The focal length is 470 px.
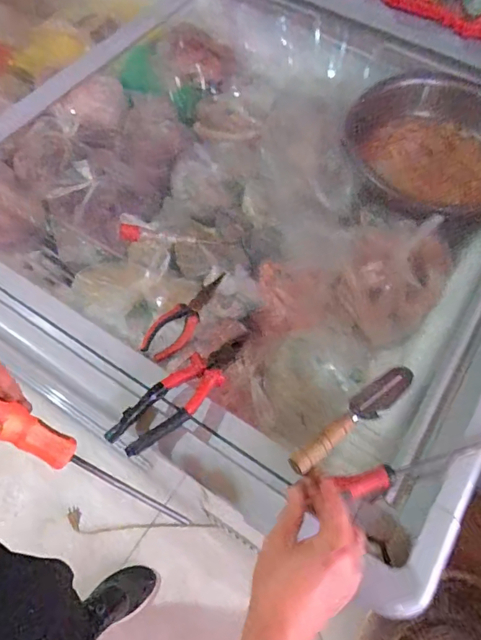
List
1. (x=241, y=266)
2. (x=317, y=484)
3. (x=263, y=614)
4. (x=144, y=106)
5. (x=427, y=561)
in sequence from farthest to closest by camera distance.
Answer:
(x=144, y=106)
(x=241, y=266)
(x=427, y=561)
(x=317, y=484)
(x=263, y=614)

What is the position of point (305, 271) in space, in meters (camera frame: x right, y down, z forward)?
(0.111, -0.083, 0.804)

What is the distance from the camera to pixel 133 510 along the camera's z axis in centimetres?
121.2

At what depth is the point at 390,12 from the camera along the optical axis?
913 mm

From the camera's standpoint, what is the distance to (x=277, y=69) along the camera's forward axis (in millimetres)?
1079

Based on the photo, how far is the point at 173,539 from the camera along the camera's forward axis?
1169 mm

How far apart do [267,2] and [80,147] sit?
1.667ft

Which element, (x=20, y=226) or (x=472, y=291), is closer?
(x=472, y=291)

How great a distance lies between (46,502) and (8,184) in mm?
795

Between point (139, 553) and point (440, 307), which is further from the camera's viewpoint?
point (139, 553)

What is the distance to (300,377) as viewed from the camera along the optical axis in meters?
0.714

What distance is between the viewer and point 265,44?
107.6cm

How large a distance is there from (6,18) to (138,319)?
42.32 inches

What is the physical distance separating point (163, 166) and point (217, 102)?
22.7 centimetres

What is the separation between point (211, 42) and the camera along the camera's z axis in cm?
106.3

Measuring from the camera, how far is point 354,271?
2.568 feet

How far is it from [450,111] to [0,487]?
1.350 metres

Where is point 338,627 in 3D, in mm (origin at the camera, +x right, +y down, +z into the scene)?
(232, 731, 1115)

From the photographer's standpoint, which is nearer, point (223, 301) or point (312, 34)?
point (223, 301)

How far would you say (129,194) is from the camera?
0.878 metres

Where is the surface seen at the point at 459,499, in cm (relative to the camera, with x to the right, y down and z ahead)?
(23.5, 19.3, 50.4)

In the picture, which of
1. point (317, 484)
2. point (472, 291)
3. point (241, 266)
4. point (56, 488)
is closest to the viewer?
point (317, 484)

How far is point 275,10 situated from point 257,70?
146mm
